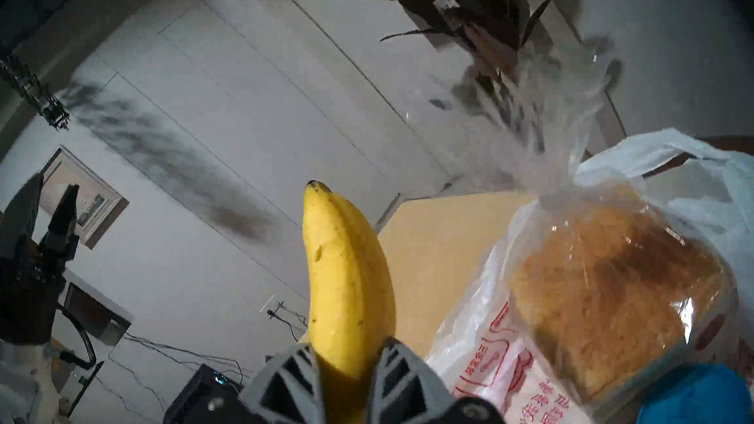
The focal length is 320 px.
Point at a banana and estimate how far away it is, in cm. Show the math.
Pixel: (351, 290)
Endpoints: (309, 336), (394, 331)
Size in the image = sqrt((394 - 309)^2 + (336 - 331)^2) = 85 px
Actual size ≈ 3.2 cm
Distance = focal length * actual size / size in the image = 320 * 3.2 / 85 = 12.0 cm
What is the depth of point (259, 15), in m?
1.85
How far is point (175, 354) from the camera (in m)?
2.16
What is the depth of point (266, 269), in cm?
237.0
